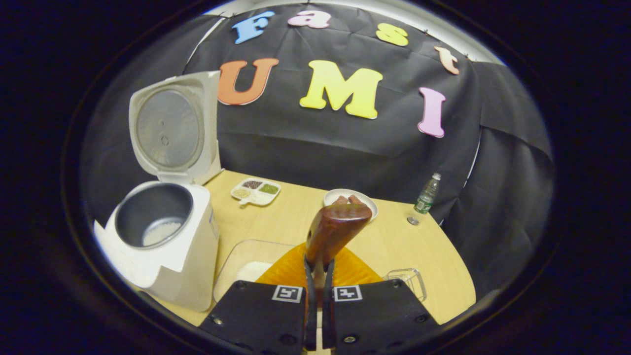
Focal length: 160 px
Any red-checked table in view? no
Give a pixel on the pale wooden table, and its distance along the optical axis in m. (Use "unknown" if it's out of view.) (394,246), 0.385 metres
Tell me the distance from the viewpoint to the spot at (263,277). 0.082 metres
